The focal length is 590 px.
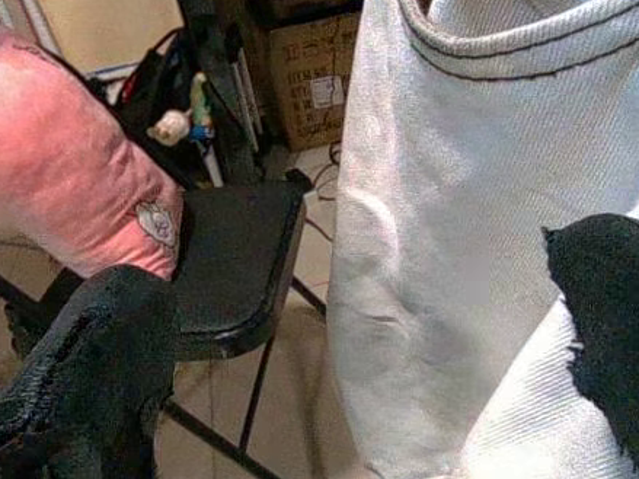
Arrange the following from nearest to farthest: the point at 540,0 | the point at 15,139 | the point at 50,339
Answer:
1. the point at 50,339
2. the point at 540,0
3. the point at 15,139

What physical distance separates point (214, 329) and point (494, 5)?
0.709m

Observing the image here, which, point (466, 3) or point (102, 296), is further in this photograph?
point (466, 3)

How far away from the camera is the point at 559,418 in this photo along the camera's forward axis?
111mm

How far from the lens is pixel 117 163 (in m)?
0.796

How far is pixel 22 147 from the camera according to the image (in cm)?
71.0

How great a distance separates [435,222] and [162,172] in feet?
2.441

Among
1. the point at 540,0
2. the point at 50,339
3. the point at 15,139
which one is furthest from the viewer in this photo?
the point at 15,139

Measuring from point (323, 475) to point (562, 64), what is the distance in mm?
914

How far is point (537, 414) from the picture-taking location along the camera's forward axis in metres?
0.116

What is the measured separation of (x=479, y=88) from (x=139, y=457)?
0.335 feet

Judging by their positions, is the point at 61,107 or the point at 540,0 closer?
the point at 540,0

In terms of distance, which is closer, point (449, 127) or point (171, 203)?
point (449, 127)

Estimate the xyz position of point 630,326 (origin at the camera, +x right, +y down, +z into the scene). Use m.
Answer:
(0.043, 0.012, 0.080)

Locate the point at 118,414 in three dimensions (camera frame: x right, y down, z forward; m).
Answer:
(-0.026, 0.022, 0.075)

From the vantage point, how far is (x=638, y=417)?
0.081 meters

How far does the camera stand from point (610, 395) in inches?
3.51

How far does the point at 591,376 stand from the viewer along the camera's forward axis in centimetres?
9.4

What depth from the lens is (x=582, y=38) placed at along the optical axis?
0.336ft

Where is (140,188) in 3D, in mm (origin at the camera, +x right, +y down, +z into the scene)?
(-247, -71, 812)

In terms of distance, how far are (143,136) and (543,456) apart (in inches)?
37.48

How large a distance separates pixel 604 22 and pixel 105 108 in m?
0.860

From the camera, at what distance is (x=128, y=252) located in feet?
2.592
